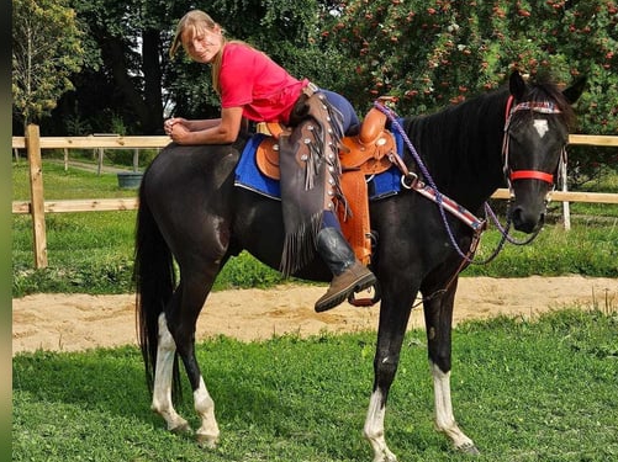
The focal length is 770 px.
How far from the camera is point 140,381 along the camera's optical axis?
5588 mm

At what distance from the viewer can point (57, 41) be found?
21304mm

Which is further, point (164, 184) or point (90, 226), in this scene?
point (90, 226)

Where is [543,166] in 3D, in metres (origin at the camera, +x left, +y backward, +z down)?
(-1.11, -3.63, -0.30)

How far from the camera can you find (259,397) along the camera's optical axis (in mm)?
5238

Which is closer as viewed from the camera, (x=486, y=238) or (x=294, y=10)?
(x=486, y=238)

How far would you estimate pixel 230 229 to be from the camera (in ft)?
14.8

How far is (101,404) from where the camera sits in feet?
16.6

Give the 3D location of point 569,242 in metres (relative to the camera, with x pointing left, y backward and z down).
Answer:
(-3.35, -9.84, 0.14)

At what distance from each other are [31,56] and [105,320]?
50.9ft

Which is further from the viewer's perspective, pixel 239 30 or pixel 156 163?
pixel 239 30

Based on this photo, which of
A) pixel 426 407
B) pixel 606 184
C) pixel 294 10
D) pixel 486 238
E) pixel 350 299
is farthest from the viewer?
pixel 294 10

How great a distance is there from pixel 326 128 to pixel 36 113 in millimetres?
19708

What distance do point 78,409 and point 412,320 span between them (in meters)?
3.47

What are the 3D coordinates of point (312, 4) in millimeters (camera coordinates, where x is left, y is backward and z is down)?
(-109, -21890, -6463)

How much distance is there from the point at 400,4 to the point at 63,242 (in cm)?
611

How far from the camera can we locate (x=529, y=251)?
938 cm

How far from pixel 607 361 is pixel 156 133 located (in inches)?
870

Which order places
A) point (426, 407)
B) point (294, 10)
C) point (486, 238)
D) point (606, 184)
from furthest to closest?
point (294, 10) > point (606, 184) > point (486, 238) > point (426, 407)

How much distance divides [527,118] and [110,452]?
9.35 ft

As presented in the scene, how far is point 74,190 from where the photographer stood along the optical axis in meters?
16.9

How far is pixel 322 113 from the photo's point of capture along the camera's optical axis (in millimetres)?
4189

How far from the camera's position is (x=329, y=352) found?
6.22m
